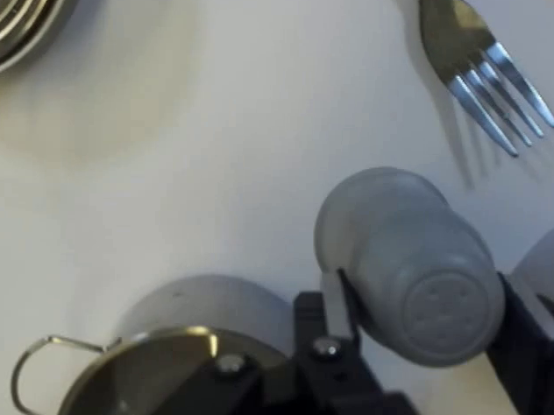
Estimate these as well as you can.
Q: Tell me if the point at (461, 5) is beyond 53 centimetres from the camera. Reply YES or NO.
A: NO.
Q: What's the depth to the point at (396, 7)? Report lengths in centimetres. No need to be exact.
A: 24 centimetres.
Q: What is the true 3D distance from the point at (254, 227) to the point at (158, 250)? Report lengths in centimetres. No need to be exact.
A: 4 centimetres.
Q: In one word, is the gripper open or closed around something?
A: Closed
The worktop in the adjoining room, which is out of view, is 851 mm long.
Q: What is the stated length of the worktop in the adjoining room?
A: 851 mm
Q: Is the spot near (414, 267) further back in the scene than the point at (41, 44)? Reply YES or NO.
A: NO.
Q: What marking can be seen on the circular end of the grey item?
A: The circular end bears a group of small round dimples.
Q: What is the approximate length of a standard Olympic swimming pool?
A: A standard Olympic swimming pool is 50 metres long.
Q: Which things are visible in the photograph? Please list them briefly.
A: Fork, grey shaker, metal pot, partly visible round metal item, gripper
